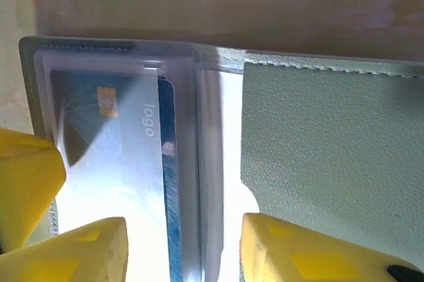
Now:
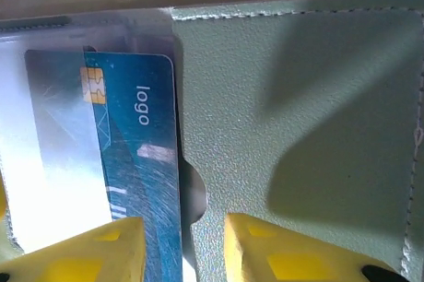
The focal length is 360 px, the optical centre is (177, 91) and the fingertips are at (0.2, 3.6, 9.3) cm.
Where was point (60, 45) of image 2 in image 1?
[125, 69]
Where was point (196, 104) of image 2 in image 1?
[259, 137]
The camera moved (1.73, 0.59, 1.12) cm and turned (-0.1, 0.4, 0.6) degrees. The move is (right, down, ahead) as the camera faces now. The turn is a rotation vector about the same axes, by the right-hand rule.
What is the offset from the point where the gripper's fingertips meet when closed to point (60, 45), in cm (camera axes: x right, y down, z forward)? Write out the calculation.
In image 1: (125, 69)
Lens distortion: small
With the camera's turn undone = (125, 69) rotated by (0.1, -0.4, -0.6) degrees = (122, 69)
Disparity in x = 122 − 60 = 62 px
Pixels from centre = 122 − 177 = -55 px
Depth = (focal length × move right − pixels from centre × move ahead) / disparity = (360 × 1.73 − (-55) × 1.12) / 62 = (622.8 − (-61.6)) / 62 = 684.4 / 62 = 11.0 cm
Right of the camera = (x − centre x) × depth / focal length = (60 − 177) × 11.0 / 360 = -3.6 cm
Down from the camera = (y − centre y) × depth / focal length = (45 − 91) × 11.0 / 360 = -1.4 cm
From the fingertips = (right, down, depth) − fingertips = (-3.6, -1.4, 11.0) − (0.2, 3.6, 9.3) = (-3.8, -5.0, 1.7) cm
Would closing now pinch that exact spot? no
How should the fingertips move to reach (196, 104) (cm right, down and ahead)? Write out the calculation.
In image 1: (259, 137)
Lens distortion: small
With the camera's turn undone = (259, 137) rotated by (0.1, -0.4, -0.6) degrees = (257, 135)
Disparity in x = 257 − 196 = 61 px
Pixels from centre = 257 − 177 = 80 px
Depth = (focal length × move right − pixels from centre × move ahead) / disparity = (360 × 1.73 − 80 × 1.12) / 61 = (622.8 − 89.6) / 61 = 533.2 / 61 = 8.7 cm
Right of the camera = (x − centre x) × depth / focal length = (196 − 177) × 8.7 / 360 = 0.5 cm
Down from the camera = (y − centre y) × depth / focal length = (104 − 91) × 8.7 / 360 = 0.3 cm
From the fingertips = (right, down, depth) − fingertips = (0.5, 0.3, 8.7) − (0.2, 3.6, 9.3) = (0.3, -3.3, -0.6) cm
Would closing now pinch that exact spot? no
